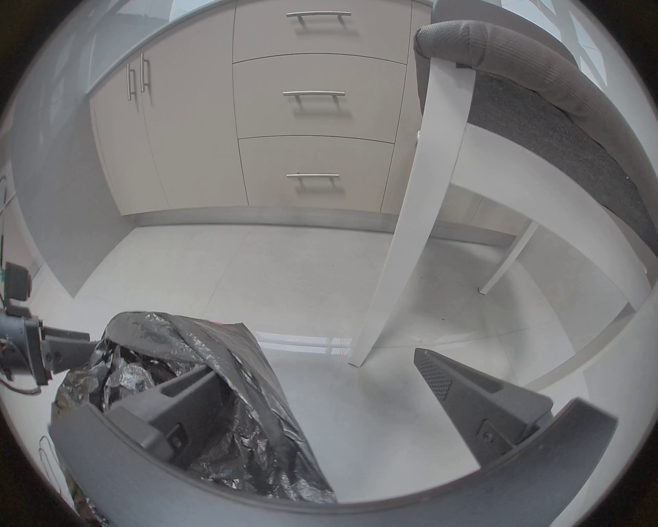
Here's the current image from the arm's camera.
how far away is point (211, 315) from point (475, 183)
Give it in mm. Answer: 517mm
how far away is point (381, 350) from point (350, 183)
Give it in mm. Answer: 463mm
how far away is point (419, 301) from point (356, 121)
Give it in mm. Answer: 513mm
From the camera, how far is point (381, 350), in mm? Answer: 350mm
